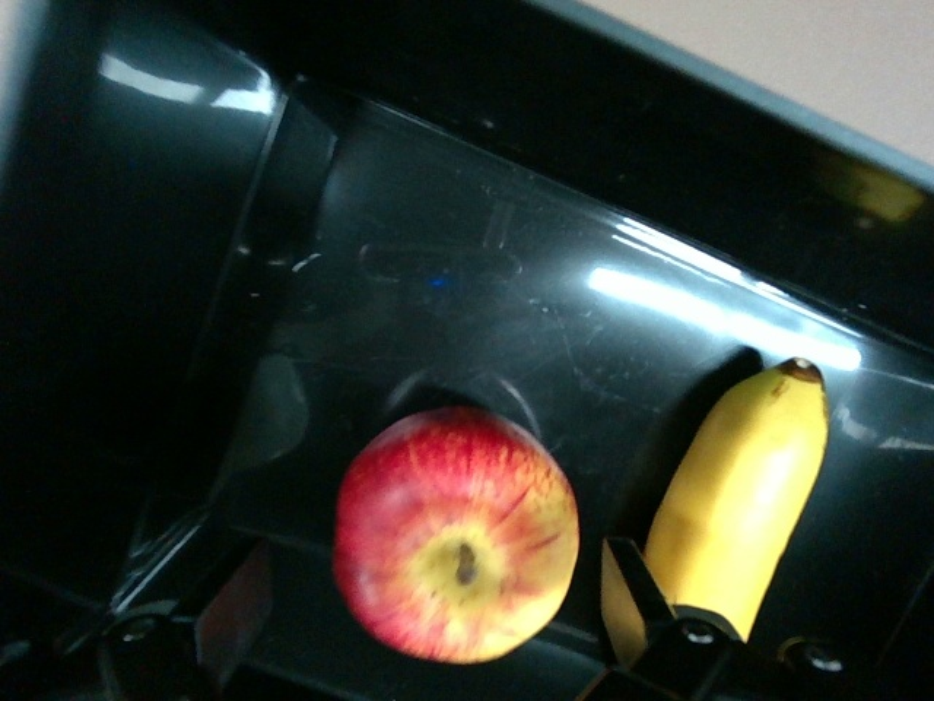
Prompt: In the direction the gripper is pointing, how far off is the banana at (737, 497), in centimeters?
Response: Around 2.3 cm.

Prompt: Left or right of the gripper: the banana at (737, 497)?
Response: Right.

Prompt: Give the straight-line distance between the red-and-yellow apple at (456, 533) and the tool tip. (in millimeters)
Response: Around 26 mm.

